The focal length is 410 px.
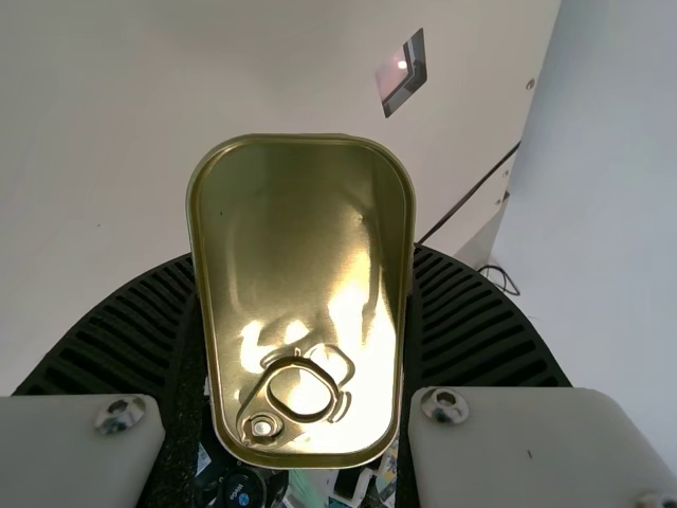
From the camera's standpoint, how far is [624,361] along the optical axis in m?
1.06

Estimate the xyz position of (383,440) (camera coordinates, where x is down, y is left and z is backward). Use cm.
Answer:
(5.6, -1.3, -11.8)

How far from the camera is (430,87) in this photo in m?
0.39

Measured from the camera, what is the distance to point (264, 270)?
105 mm

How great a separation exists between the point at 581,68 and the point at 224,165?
2.044 ft

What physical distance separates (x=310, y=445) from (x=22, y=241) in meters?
0.19

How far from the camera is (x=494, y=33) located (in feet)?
1.30

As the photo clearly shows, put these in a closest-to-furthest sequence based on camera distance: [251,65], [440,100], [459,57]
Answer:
[251,65] < [459,57] < [440,100]

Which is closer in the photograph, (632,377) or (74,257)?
(74,257)

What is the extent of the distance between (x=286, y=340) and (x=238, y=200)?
0.04m

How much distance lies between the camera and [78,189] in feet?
0.69

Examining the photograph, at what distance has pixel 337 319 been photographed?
0.11 metres

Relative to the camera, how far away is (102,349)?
0.09 meters

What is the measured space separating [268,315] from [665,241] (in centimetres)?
80.9

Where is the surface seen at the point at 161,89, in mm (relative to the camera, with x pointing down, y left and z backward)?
(-79, 89, -205)

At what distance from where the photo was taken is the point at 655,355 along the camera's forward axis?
93.9 cm

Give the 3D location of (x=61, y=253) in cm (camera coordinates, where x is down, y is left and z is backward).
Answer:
(0.3, 15.6, -23.0)

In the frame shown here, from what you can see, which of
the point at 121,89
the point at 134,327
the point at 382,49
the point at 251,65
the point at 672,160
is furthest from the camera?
the point at 672,160

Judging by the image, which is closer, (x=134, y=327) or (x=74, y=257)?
(x=134, y=327)

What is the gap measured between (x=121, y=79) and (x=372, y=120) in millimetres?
215

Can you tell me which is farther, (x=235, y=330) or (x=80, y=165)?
(x=80, y=165)

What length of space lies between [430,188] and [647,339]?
720 millimetres

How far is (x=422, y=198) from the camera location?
0.57 metres
